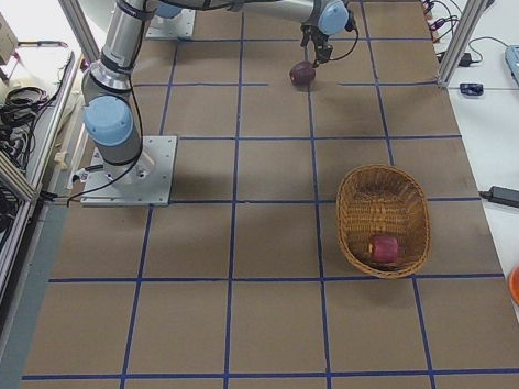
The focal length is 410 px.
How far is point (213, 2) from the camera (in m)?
0.846
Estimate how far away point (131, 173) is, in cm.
116.3
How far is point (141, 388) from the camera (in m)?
0.933
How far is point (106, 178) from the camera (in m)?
1.188
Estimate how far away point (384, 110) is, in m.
1.353
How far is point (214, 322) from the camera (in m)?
1.004
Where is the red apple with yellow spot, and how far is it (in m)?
(383, 249), 1.008 m
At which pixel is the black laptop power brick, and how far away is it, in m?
(514, 198), 1.249 m
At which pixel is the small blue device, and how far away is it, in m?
(465, 88), 1.494 m
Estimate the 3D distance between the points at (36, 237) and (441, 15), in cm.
214.5
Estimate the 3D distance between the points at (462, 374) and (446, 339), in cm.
8.3
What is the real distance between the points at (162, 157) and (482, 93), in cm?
117.2
